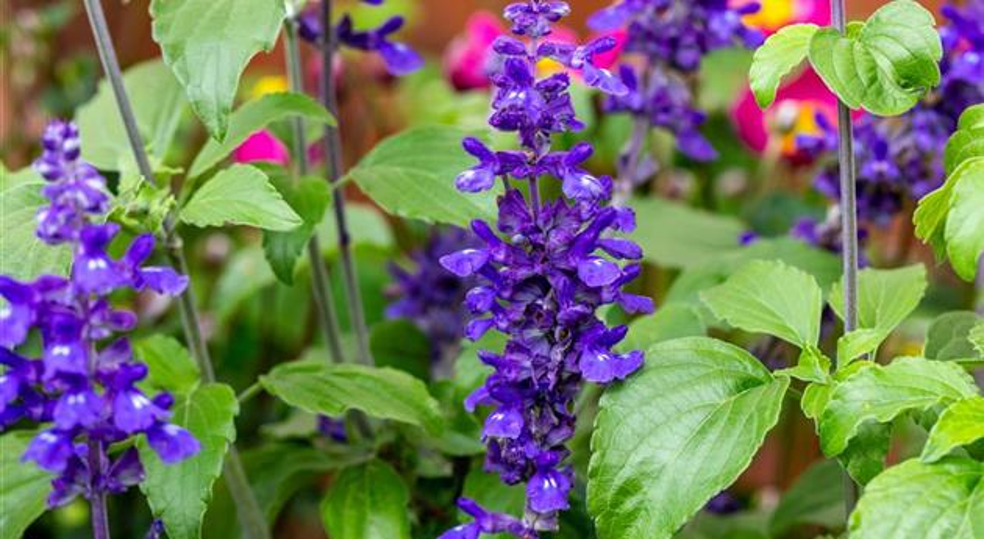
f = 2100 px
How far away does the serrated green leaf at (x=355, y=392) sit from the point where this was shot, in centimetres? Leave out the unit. 63.4
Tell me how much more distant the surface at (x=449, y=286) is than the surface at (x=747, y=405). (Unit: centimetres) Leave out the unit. 21.1
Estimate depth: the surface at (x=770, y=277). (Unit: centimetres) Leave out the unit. 63.2
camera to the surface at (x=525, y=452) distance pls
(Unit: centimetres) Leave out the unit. 58.8
